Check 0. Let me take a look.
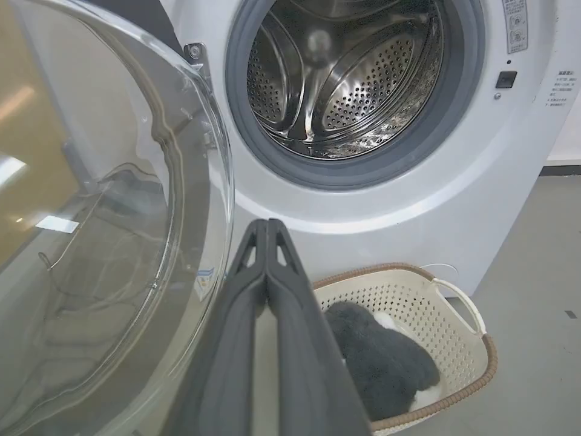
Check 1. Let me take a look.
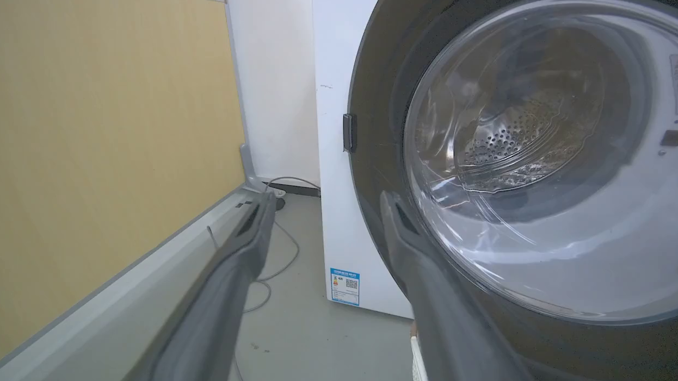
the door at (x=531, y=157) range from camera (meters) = 0.43
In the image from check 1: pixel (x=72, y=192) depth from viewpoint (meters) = 0.58
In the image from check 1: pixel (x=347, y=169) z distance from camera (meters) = 0.48
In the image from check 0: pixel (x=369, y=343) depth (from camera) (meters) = 0.50
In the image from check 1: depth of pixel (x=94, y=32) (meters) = 0.55
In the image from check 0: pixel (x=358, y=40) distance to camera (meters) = 0.69
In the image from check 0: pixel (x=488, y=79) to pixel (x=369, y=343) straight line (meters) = 0.43
